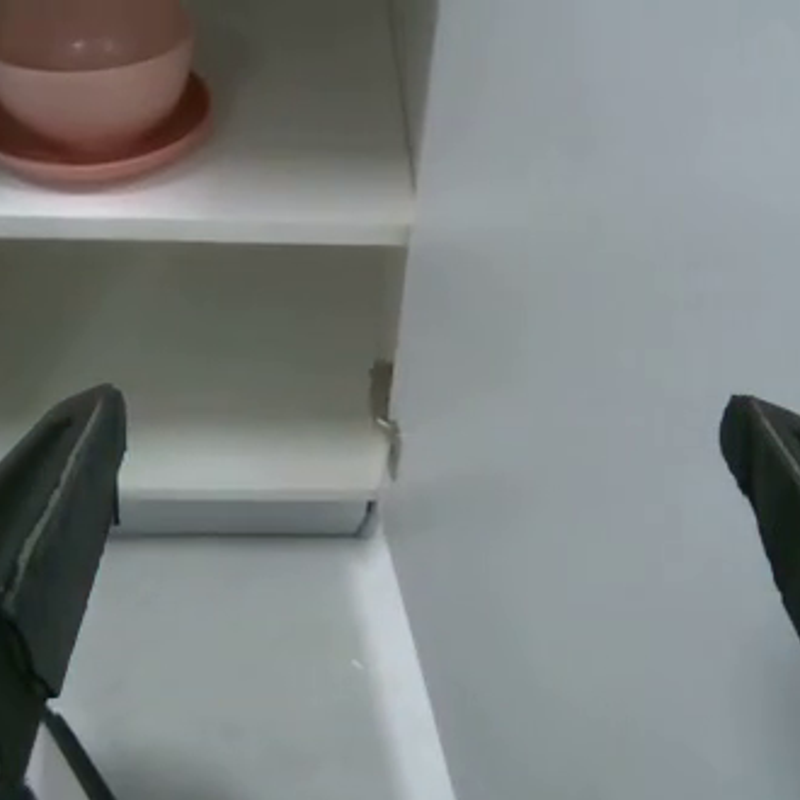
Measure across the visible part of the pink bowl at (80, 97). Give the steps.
True size ≈ 11.4 cm
Edges: (2, 103), (183, 90)
Apparent size = √((183 - 2)² + (103 - 90)²) = 181 px
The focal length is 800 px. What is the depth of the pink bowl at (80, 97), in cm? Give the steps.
Distance from the camera = focal length · true size / apparent size = 800 · 11.4 / 181 = 50.4 cm
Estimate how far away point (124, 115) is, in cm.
51.0
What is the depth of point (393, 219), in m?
0.532
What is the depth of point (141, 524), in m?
0.815
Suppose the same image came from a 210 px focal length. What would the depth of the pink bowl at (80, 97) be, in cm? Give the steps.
Distance from the camera = focal length · true size / apparent size = 210 · 11.4 / 181 = 13.2 cm
